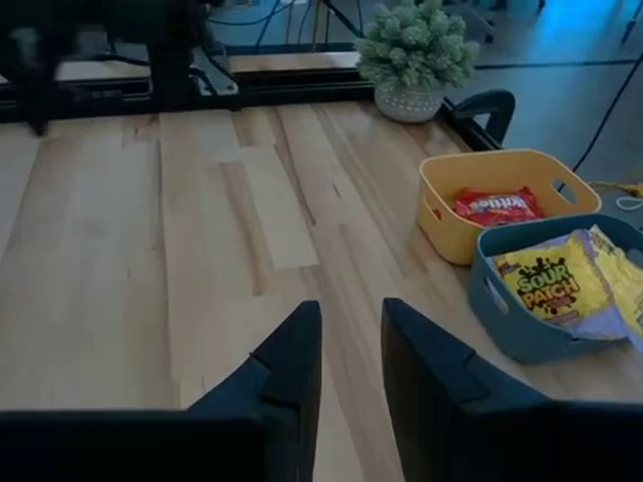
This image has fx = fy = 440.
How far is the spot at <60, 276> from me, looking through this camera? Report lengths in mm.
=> 358 millimetres
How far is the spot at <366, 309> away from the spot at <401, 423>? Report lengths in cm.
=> 28.1 centimetres
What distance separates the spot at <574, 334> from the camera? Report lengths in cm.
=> 30.6 centimetres
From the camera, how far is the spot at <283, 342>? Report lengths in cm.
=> 7.9 centimetres
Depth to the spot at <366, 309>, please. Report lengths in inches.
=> 14.4 inches
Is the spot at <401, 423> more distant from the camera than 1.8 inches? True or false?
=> true
